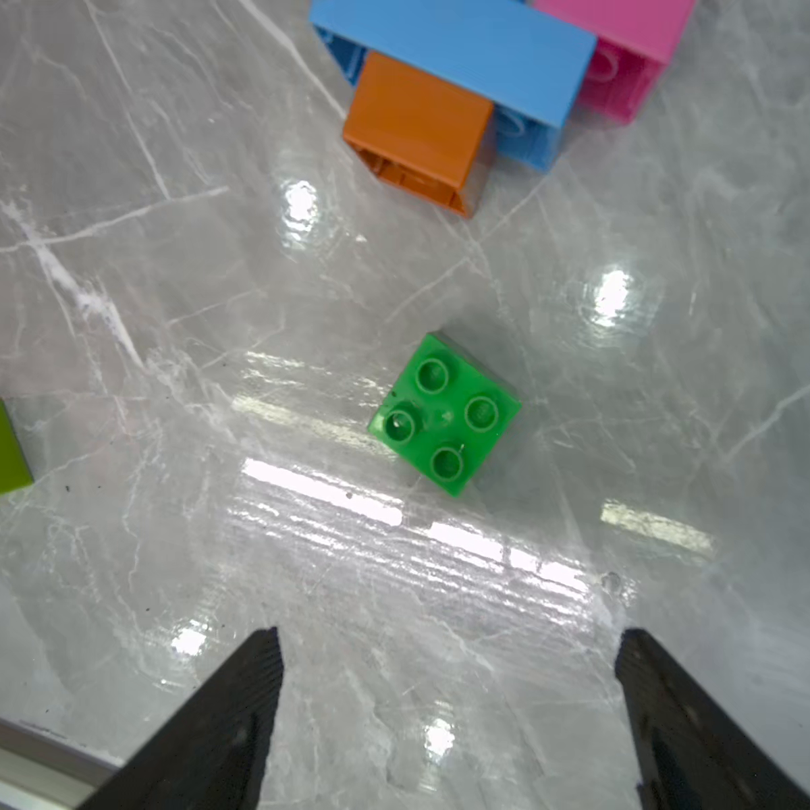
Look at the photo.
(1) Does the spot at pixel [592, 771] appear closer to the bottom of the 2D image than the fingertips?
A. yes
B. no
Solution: A
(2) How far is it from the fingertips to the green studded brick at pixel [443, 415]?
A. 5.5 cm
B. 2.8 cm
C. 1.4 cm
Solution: A
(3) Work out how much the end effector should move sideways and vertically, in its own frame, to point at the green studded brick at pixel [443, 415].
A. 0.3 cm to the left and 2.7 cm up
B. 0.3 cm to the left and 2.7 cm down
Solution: A
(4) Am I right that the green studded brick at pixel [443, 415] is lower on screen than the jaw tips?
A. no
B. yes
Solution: A
